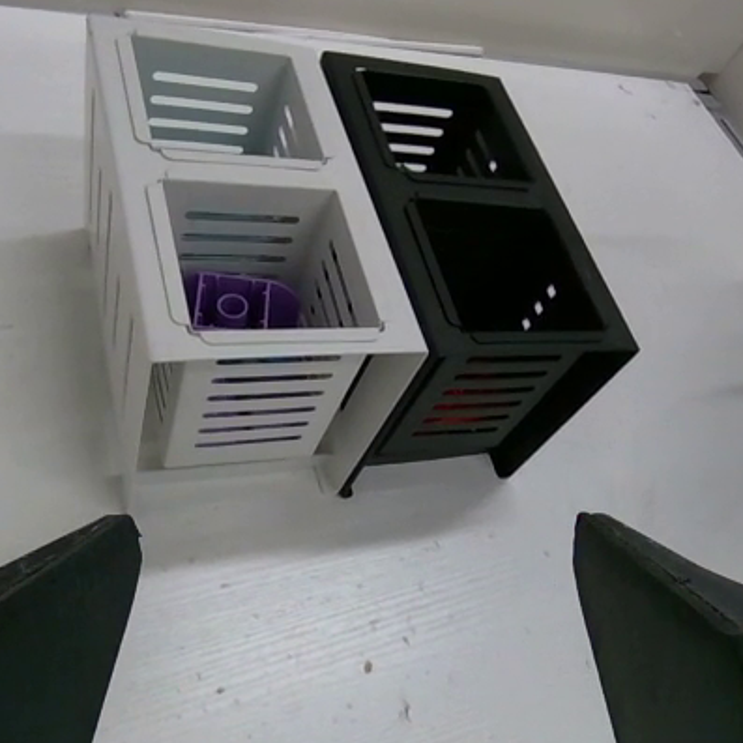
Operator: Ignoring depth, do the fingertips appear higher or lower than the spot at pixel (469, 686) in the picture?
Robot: higher
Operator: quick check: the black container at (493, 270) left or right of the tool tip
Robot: right
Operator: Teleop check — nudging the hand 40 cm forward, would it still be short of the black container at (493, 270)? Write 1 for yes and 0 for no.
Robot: 0
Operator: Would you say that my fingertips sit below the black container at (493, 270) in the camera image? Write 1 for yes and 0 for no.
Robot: 1
